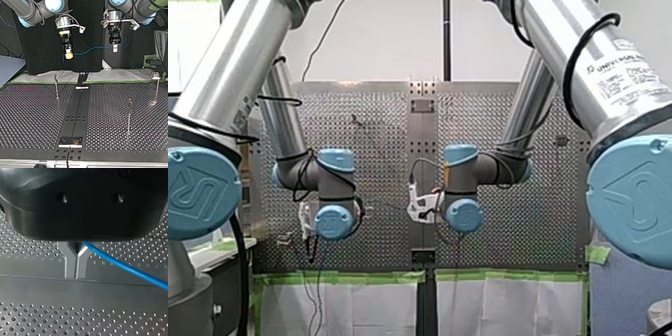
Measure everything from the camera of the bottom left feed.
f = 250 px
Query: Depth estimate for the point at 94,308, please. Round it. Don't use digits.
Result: fifty centimetres
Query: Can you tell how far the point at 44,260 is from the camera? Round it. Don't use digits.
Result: fifty-seven centimetres
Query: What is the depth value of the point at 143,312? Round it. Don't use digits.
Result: fifty-one centimetres
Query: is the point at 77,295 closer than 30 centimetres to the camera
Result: no
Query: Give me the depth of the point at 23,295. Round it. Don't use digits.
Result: fifty centimetres
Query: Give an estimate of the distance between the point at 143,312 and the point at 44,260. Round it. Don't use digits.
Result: twenty-four centimetres
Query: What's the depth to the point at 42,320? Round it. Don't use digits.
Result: forty-seven centimetres
